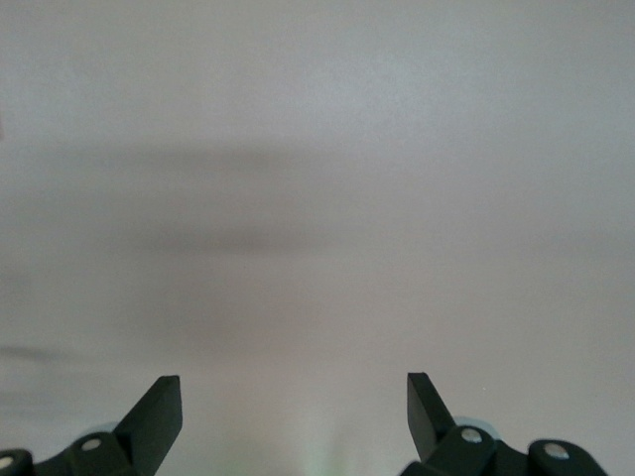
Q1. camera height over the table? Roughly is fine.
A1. About 51 cm.

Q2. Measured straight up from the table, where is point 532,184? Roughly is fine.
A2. About 0 cm.

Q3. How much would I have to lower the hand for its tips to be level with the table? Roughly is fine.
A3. About 37 cm.

